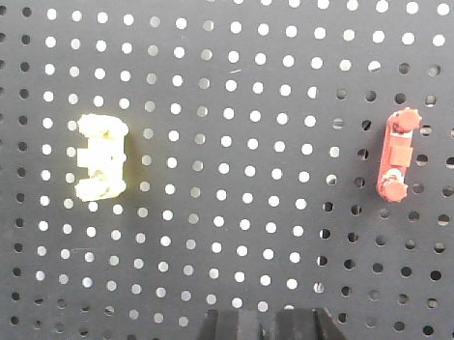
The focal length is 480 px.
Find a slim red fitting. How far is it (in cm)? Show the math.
Pixel: (397, 154)
Endpoints: (388, 201), (406, 108)
Span in the image = √((406 - 388)² + (201 - 108)²) = 95 px
Actual span ≈ 4.9 cm
Depth = focal length × actual span / span in the image = 480 × 4.9 / 95 = 24.8 cm
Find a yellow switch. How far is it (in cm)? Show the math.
Pixel: (102, 155)
Endpoints: (100, 199), (103, 115)
Span in the image = √((103 - 100)² + (199 - 115)²) = 84 px
Actual span ≈ 4.9 cm
Depth = focal length × actual span / span in the image = 480 × 4.9 / 84 = 28.0 cm
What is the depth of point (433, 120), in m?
0.274
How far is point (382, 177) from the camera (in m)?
0.269
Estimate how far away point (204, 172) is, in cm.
28.9
